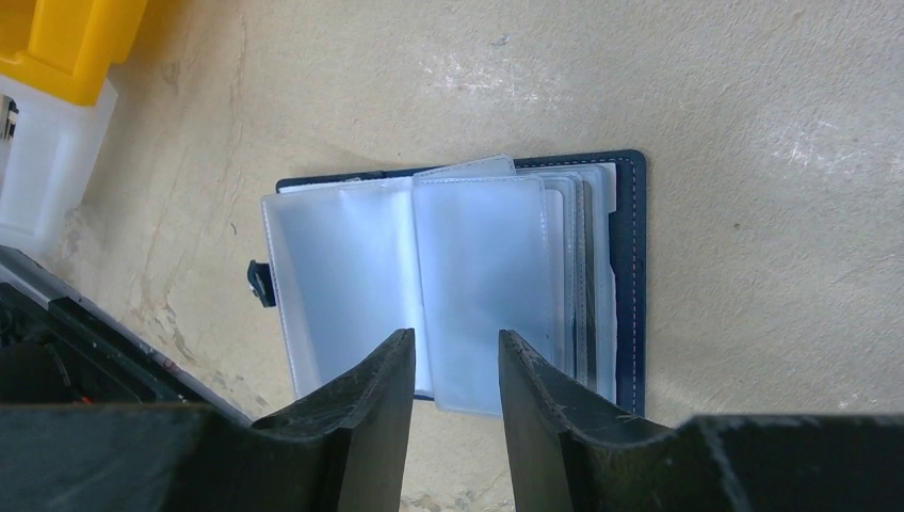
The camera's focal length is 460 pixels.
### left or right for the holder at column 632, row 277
Looks like right.

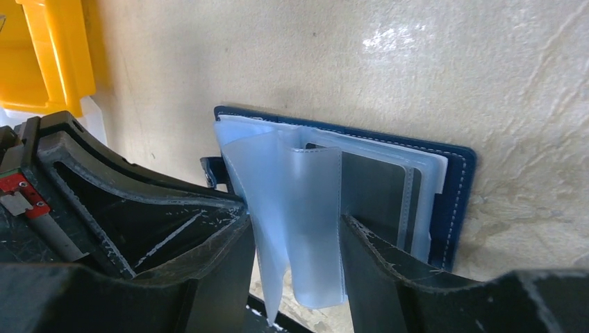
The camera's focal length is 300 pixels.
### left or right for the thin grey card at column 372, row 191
Looks like right.

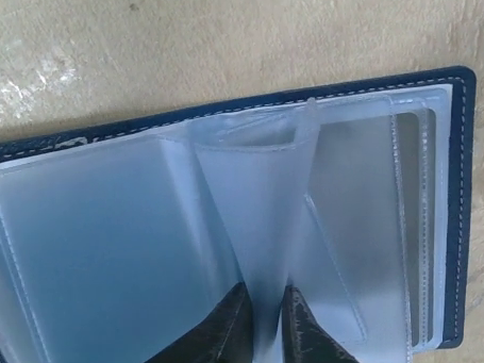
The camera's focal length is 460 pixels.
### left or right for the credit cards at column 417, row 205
Looks like right.

